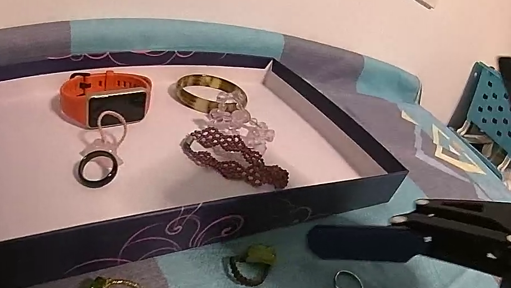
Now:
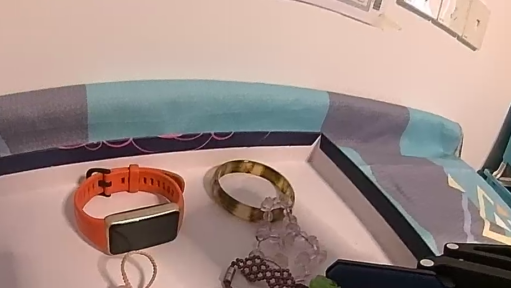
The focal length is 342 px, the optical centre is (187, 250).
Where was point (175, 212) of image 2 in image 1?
[143, 93]
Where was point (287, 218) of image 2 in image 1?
[240, 110]
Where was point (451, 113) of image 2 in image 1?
[409, 66]
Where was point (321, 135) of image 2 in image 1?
[273, 60]
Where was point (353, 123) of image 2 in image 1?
[308, 63]
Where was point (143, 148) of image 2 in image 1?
[118, 61]
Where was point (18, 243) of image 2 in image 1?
[10, 125]
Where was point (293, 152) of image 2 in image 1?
[248, 73]
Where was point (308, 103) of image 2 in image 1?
[265, 42]
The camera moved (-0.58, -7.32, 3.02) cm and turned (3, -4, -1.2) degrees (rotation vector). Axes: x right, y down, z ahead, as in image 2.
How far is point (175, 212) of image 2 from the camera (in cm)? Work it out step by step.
In image 1: (143, 93)
Lens distortion: too large to triangulate
Depth ≈ 18.6 cm
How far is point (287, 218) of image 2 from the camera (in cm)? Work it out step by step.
In image 1: (240, 110)
Lens distortion: too large to triangulate
Depth ≈ 22.1 cm
